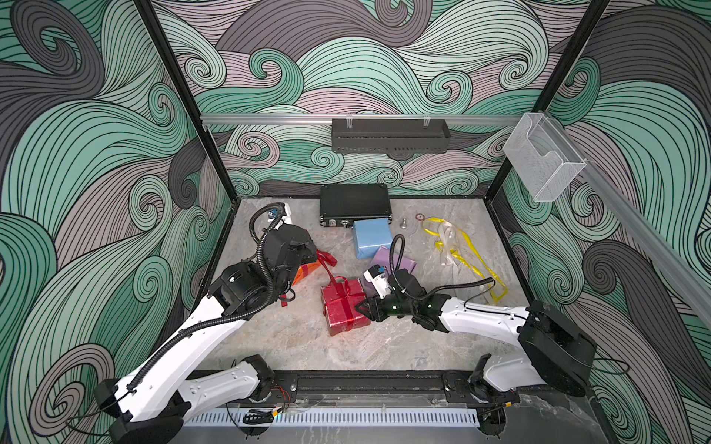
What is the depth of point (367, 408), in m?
0.725
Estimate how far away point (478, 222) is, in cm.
116.0
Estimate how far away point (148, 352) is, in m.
0.752
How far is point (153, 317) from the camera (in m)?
0.777
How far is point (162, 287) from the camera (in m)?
0.814
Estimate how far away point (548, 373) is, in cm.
44.5
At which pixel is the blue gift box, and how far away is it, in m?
(372, 235), 1.009 m
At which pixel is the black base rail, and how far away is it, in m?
(301, 382), 0.778 m
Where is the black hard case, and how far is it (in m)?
(343, 204), 1.143 m
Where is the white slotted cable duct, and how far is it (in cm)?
(427, 417), 70.8 cm
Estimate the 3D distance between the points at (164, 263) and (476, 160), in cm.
121.0
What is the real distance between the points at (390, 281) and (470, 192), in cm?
81.1
